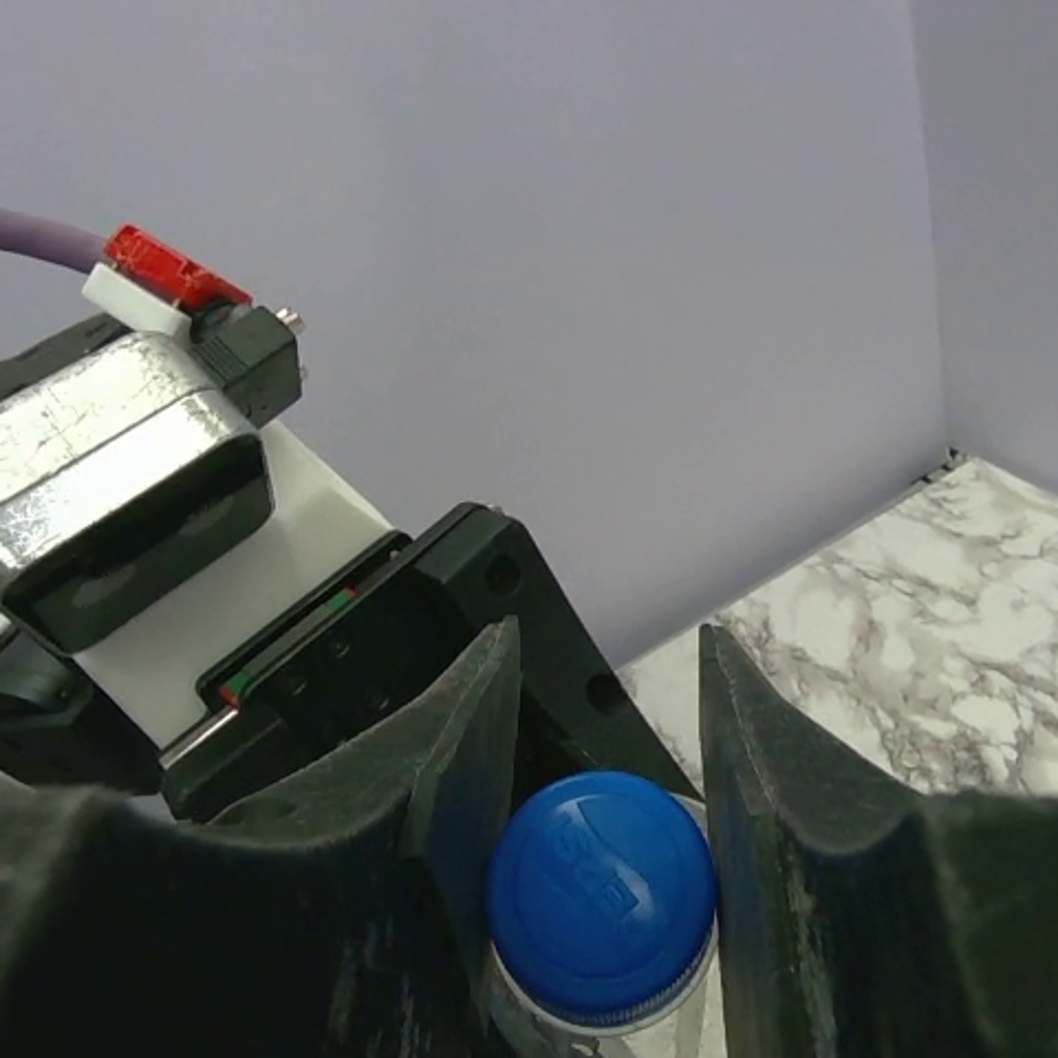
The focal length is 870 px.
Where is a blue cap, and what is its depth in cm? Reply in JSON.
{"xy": [598, 869], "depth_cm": 10.5}
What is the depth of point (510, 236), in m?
0.656
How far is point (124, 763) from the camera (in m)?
0.256
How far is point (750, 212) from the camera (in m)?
0.752
